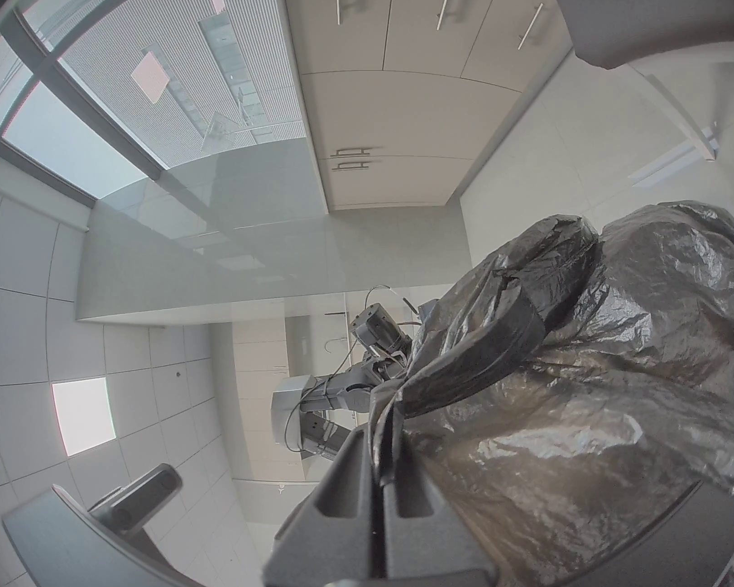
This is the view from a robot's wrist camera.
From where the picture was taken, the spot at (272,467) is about 96.0 in away.
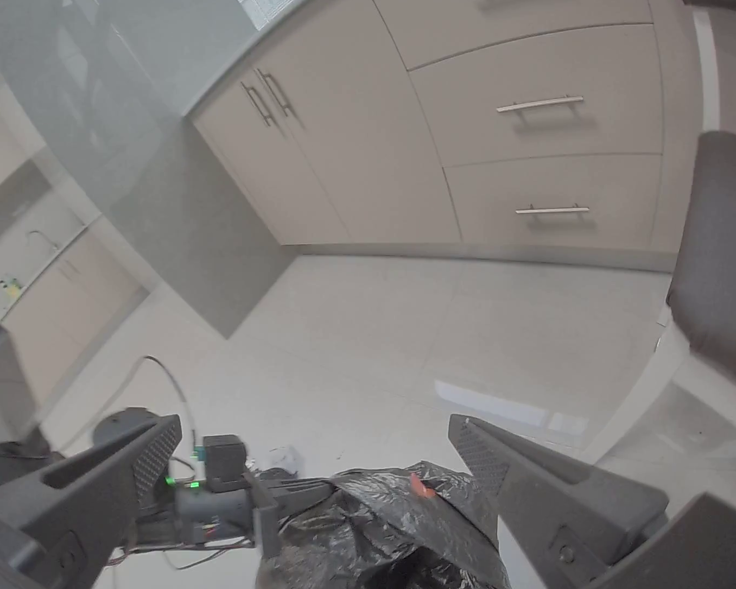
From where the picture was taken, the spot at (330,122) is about 24.5 in away.
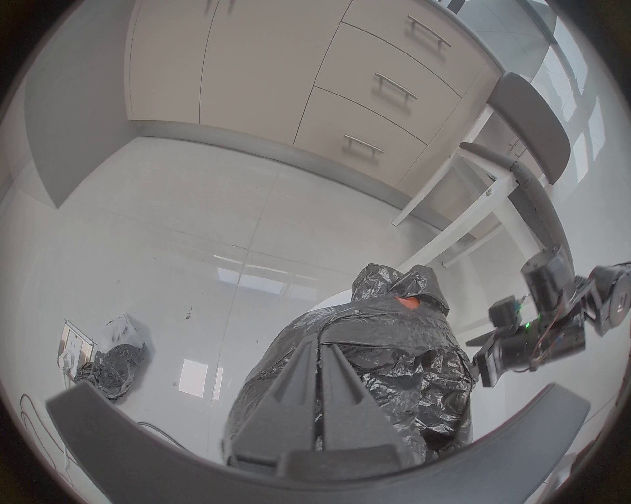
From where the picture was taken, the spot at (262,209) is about 19.1 in away.
